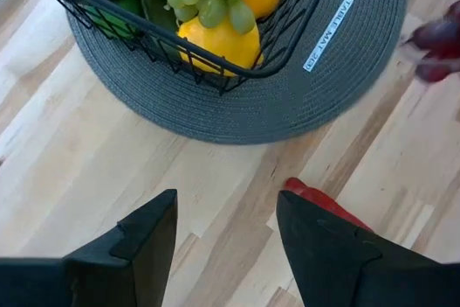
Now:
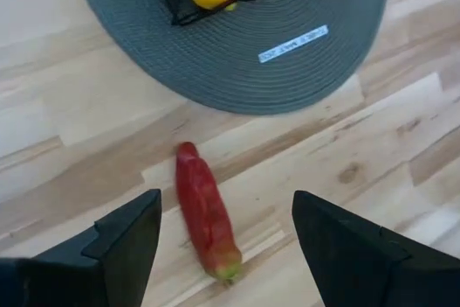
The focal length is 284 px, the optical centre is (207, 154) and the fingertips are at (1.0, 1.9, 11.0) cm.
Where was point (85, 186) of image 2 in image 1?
[230, 260]
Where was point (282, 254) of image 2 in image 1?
[442, 227]
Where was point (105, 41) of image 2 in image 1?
[182, 142]
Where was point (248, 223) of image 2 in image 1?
[387, 216]
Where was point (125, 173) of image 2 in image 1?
[254, 232]
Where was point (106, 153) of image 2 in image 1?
[231, 225]
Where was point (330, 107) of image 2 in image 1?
[400, 61]
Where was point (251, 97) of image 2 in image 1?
[321, 105]
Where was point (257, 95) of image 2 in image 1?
[324, 101]
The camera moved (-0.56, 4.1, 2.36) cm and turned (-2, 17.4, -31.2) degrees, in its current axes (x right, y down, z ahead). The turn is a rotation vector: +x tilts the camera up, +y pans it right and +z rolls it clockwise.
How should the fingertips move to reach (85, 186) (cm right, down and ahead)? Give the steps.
Match in image 1: (230, 260)
Lens distortion: small
Corrected for the turn = (230, 260) rotated by (2, -17.4, 31.2) degrees = (88, 227)
Disparity in y = 227 − 186 = 41 px
Pixels from centre = 227 − 154 = 73 px
Depth = (focal length × move down − pixels from centre × move ahead) ÷ disparity = (284 × 4.1 − 73 × 2.36) ÷ 41 = (1164.4 − 172.28) ÷ 41 = 992.12 ÷ 41 = 24.2 cm
Right of the camera = (x − centre x) × depth ÷ focal length = (85 − 207) × 24.2 ÷ 284 = -10.4 cm
Down from the camera = (y − centre y) × depth ÷ focal length = (186 − 154) × 24.2 ÷ 284 = 2.7 cm
From the fingertips = (right, down, depth) − fingertips = (-10.4, 2.7, 24.2) − (1.0, 1.9, 11.0) = (-11.4, 0.8, 13.2) cm
Would the fingertips close on that exact spot? no
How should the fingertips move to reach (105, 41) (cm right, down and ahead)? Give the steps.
Match in image 1: (182, 142)
Lens distortion: small
Corrected for the turn = (182, 142) rotated by (2, -17.4, 31.2) degrees = (108, 95)
Disparity in y = 95 − 41 = 54 px
Pixels from centre = 95 − 154 = -59 px
Depth = (focal length × move down − pixels from centre × move ahead) ÷ disparity = (284 × 4.1 − (-59) × 2.36) ÷ 54 = (1164.4 − (-139.24)) ÷ 54 = 1303.64 ÷ 54 = 24.1 cm
Right of the camera = (x − centre x) × depth ÷ focal length = (105 − 207) × 24.1 ÷ 284 = -8.7 cm
Down from the camera = (y − centre y) × depth ÷ focal length = (41 − 154) × 24.1 ÷ 284 = -9.6 cm
From the fingertips = (right, down, depth) − fingertips = (-8.7, -9.6, 24.1) − (1.0, 1.9, 11.0) = (-9.7, -11.5, 13.1) cm
Would the fingertips close on that exact spot? no
